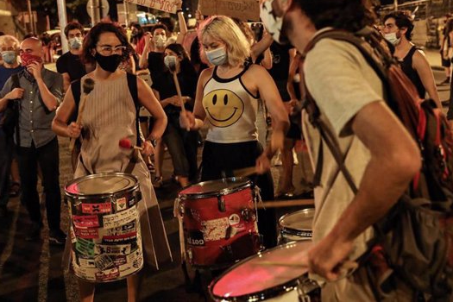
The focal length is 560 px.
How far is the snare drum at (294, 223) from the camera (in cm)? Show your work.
Endpoints: (278, 225), (312, 225)
Real size ≈ 19.9 cm
Size in pixels = 312 − 278 = 34 px
Depth = focal length × real size ÷ size in pixels = 560 × 19.9 ÷ 34 = 327.8 cm
